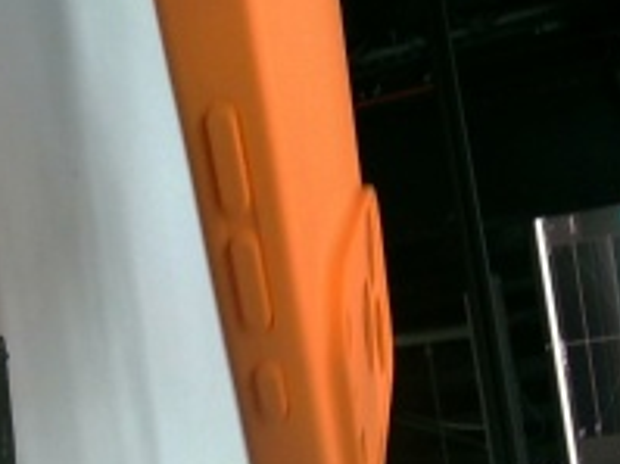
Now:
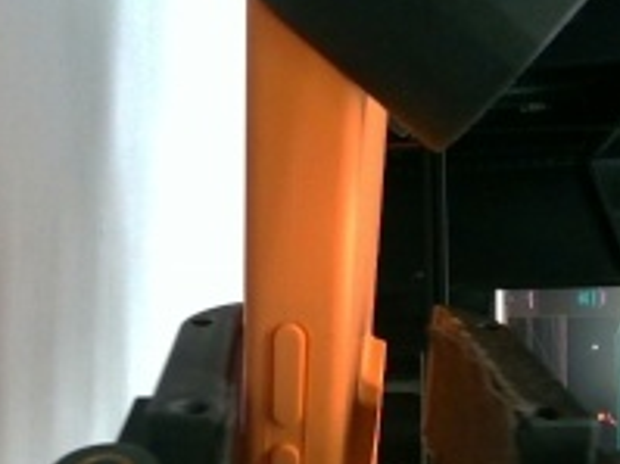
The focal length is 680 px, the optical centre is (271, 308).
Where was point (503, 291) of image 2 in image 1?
[541, 219]
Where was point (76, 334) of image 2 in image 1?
[72, 273]
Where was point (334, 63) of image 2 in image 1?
moved
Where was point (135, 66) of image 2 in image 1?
[97, 6]
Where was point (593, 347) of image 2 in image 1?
out of view
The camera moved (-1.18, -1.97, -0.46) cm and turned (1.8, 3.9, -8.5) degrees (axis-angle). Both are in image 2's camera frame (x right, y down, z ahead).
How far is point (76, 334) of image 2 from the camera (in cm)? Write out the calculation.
Match in image 1: (72, 273)
Lens distortion: small
Without the rotation = (72, 273) rotated by (-1.8, -3.9, 8.5) degrees = (27, 261)
Parallax in y = 261 − 334 = -73 px
Pixels from centre = 261 − 308 = -47 px
Depth = (focal length × move down − pixels from centre × move ahead) / parallax = (680 × (-1.97) − (-47) × (-0.46)) / (-73) = (-1339.6 − 21.62) / (-73) = -1361.22 / (-73) = 18.6 cm
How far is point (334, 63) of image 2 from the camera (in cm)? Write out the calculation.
Match in image 1: it moved, so can't triangulate
Depth ≈ 6.8 cm
